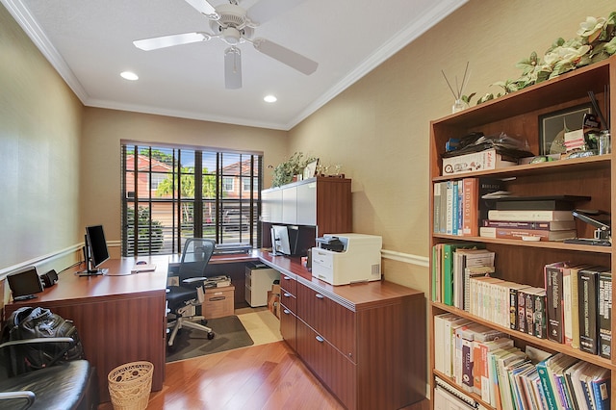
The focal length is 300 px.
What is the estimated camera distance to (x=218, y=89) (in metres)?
3.53

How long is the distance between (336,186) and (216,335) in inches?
85.0

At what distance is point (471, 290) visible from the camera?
1.56m

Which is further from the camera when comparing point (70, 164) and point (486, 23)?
point (70, 164)

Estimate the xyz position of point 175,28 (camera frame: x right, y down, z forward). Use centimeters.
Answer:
(-103, -137, 232)

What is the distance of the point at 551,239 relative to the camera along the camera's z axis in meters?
1.27

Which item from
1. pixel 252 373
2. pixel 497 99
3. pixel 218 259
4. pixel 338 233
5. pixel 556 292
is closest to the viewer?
pixel 556 292

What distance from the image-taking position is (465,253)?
5.32 feet

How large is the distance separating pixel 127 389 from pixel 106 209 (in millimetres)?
2758

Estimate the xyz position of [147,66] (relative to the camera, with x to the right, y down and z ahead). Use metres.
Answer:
(-1.60, -1.38, 2.99)

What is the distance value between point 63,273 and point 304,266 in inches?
94.0

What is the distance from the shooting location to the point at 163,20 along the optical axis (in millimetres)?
2230

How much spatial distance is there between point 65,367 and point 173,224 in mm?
2824

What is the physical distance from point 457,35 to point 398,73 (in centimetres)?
56

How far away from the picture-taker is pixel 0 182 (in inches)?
77.1

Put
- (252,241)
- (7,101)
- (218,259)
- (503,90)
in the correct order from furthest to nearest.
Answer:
(252,241) > (218,259) > (7,101) > (503,90)

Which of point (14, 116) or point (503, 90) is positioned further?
point (14, 116)

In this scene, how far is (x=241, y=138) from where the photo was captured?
15.6ft

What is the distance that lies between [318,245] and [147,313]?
148 centimetres

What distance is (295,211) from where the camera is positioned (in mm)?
3496

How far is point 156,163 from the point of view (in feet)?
14.4

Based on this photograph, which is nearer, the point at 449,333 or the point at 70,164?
the point at 449,333

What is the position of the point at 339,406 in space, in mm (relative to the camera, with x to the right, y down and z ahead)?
(226, 1459, 2162)
